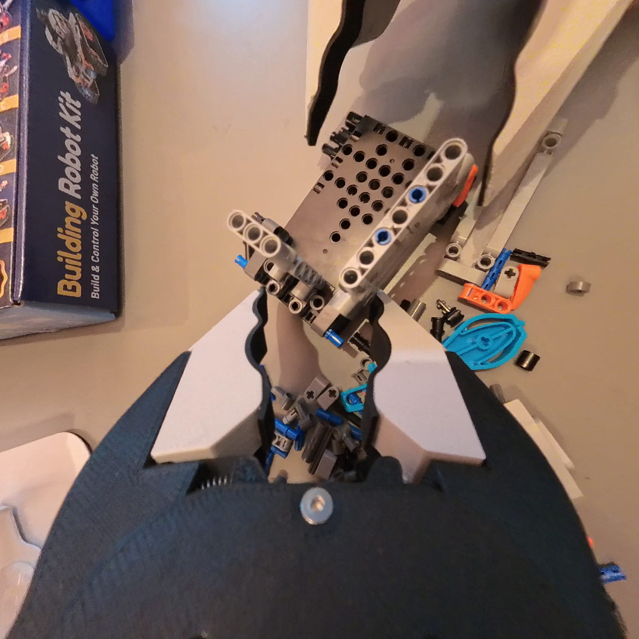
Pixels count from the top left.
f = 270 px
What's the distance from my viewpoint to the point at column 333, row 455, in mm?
Roughly 150 millimeters.
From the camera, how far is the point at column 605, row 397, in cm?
Roughly 12.4 centimeters.
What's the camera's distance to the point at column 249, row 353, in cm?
Roughly 9.2 centimeters.
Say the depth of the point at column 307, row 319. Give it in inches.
Roughly 5.5 inches.
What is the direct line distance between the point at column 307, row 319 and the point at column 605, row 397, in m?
Roughly 0.144 meters.
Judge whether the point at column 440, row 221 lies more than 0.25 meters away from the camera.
No.
